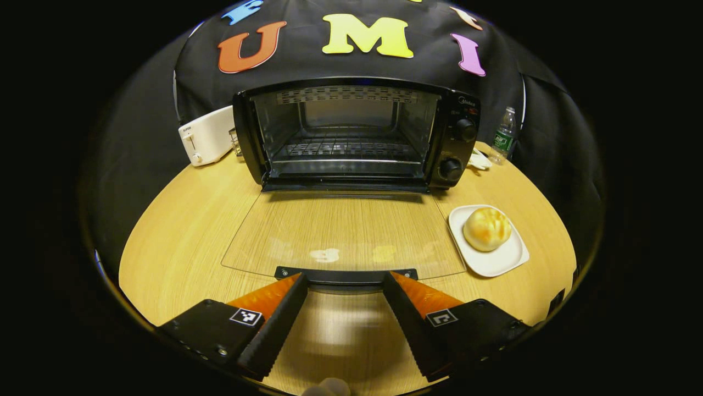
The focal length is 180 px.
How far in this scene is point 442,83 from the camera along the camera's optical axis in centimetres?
42.6

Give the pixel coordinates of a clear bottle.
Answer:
(503, 137)

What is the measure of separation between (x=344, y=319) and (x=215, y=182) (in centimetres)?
37.8

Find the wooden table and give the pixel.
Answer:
(181, 231)

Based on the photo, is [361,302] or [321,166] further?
[321,166]

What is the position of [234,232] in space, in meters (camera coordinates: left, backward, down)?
(0.162, -0.206, 0.050)

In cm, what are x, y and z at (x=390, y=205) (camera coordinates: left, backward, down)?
(-5.8, -24.5, 0.7)

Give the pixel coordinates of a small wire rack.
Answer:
[236,148]

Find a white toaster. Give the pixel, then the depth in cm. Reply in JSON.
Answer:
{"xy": [206, 141], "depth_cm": 30.5}

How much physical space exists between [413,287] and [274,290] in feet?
0.335

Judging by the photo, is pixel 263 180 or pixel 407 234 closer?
pixel 407 234

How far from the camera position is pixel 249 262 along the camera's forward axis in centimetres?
17.3

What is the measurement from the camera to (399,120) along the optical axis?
0.339m

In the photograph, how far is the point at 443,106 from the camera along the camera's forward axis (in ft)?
0.522

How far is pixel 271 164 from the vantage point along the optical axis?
0.247m

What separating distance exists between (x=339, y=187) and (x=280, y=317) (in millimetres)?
200

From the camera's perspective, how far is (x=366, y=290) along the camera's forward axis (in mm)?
145

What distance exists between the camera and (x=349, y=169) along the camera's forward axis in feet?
0.804

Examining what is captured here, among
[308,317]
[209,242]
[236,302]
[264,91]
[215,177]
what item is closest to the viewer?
[236,302]

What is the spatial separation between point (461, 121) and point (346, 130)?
0.261 m

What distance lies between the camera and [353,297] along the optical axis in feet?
0.487
